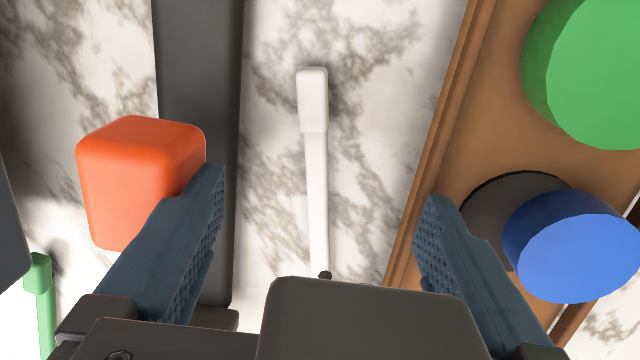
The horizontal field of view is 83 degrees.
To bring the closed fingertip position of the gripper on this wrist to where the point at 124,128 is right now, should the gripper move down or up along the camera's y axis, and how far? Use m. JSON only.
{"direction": "up", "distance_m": 0.030}

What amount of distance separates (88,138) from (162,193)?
30mm

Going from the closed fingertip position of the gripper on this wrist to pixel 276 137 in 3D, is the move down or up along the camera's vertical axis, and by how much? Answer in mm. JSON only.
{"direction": "up", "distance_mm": 34}

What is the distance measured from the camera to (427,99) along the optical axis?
175mm

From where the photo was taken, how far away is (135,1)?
0.550 feet

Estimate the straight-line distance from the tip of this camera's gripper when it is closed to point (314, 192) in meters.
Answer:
0.038

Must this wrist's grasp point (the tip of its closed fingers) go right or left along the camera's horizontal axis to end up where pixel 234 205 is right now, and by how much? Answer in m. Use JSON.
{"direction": "left", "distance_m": 0.049}

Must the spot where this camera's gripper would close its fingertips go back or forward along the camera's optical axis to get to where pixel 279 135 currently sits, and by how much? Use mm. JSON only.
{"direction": "forward", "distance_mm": 33}

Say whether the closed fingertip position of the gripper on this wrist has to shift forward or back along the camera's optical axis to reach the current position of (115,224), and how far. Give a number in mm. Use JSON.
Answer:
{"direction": "back", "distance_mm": 29}

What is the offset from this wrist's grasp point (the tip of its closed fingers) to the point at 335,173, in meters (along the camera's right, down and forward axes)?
(0.007, -0.015, 0.040)

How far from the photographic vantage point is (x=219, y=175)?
0.140m

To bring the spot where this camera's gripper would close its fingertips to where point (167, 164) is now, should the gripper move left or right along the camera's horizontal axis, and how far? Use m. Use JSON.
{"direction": "left", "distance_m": 0.052}

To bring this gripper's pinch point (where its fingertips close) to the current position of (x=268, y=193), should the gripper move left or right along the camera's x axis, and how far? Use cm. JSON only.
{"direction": "left", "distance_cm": 3.1}

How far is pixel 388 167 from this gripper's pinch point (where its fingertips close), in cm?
5.3

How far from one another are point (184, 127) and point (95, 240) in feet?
0.175

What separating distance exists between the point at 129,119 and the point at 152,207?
0.121 ft

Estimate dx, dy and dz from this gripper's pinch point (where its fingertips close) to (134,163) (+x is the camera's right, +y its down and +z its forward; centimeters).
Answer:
(-6.2, -1.7, -4.1)

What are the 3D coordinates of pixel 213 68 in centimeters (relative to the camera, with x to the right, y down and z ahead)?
(-4.7, -4.9, 16.0)

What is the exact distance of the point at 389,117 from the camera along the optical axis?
18.1cm

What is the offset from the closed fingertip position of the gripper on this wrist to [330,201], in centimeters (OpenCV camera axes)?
(0.4, 0.1, 4.9)
